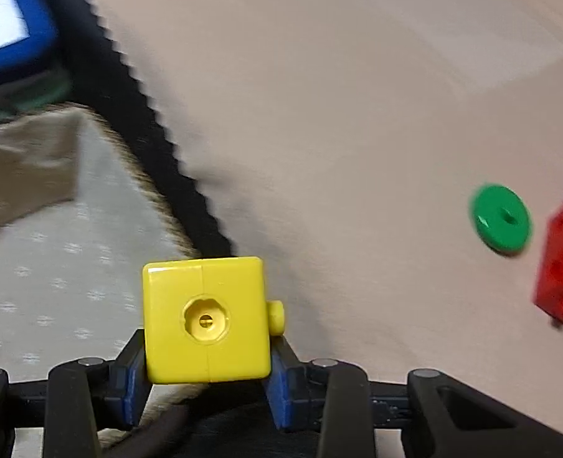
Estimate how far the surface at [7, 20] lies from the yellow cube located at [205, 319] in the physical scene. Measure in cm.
My estimate is 42.3 cm.
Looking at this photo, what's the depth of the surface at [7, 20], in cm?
37.3 cm, roughly.
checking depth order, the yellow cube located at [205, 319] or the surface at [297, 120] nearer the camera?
That would be the yellow cube located at [205, 319].
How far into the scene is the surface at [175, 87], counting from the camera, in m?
Looks like 0.308 m.
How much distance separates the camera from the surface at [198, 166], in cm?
29.5 cm or so.
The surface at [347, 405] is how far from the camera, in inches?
3.3 in or so.
